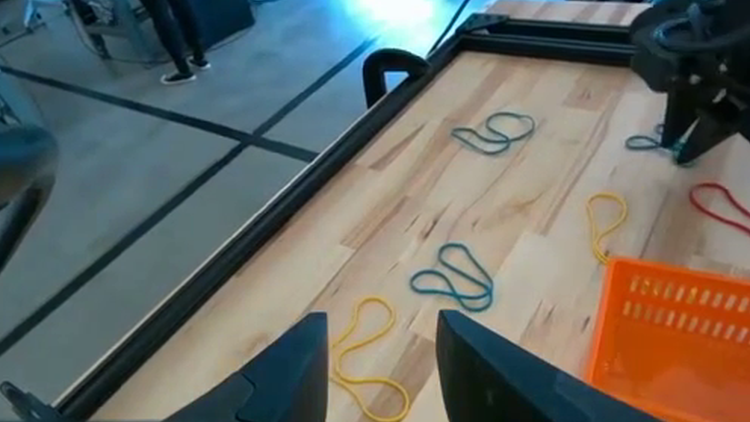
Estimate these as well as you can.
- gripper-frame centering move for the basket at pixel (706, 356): Right: 25 centimetres, down: 13 centimetres.
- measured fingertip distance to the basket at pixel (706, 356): 34 centimetres.
